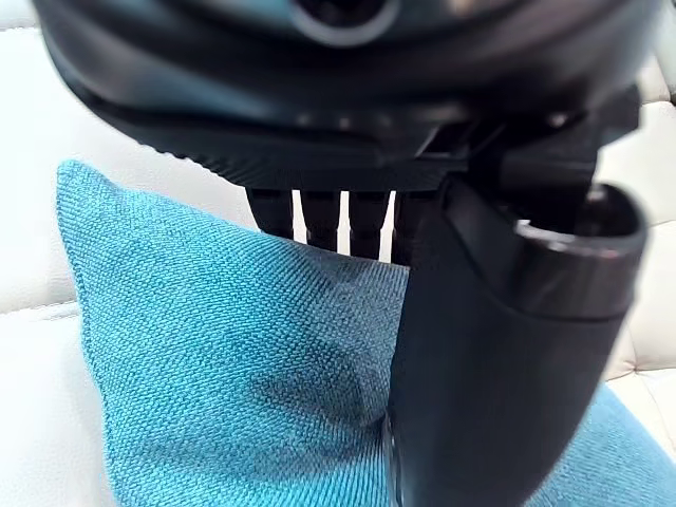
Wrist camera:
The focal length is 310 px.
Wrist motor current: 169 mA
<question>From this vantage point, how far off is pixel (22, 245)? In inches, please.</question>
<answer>7.3 inches</answer>
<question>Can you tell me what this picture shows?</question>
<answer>A black robot gripper is seen up close over a piece of blue textured fabric lying on a pale padded surface.</answer>
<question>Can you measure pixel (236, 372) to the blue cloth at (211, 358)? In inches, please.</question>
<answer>0.3 inches</answer>
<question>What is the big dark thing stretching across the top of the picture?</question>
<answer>Part of the robot's black gripper</answer>
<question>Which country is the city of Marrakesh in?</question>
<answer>Morocco</answer>
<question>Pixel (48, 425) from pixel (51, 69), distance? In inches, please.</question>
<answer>9.1 inches</answer>
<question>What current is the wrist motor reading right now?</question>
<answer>The wrist motor current is 169 mA.</answer>
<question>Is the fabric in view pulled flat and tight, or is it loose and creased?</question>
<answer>Loose and creased</answer>
